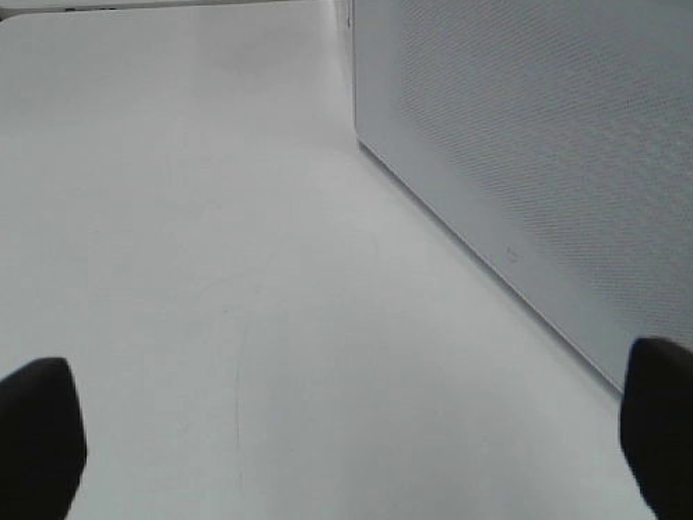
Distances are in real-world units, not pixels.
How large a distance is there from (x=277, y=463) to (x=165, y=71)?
40.1cm

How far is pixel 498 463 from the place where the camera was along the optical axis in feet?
1.25

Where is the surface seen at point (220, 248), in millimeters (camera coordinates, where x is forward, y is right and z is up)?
(493, -90, 8)

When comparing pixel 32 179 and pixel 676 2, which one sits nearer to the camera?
pixel 676 2

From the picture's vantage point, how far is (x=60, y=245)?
501 mm

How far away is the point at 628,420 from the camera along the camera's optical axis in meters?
0.12

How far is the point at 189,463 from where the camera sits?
0.39 meters

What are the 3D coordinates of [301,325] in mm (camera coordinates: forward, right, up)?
(448, -29, -42)

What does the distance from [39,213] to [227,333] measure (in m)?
0.19

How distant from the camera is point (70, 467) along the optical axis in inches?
4.64

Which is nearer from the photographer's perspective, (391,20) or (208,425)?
(208,425)

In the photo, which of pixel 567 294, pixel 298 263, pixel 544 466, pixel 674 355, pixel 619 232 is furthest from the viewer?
pixel 298 263

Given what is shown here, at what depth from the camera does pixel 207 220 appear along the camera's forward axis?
0.51 metres

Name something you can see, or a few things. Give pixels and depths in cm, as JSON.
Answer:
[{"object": "microwave door", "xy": [580, 162], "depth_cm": 34.8}]

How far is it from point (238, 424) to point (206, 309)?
8.9cm

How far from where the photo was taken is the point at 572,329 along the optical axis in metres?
0.42

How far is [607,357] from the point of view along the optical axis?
405 mm

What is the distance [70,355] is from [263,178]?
19.3 cm
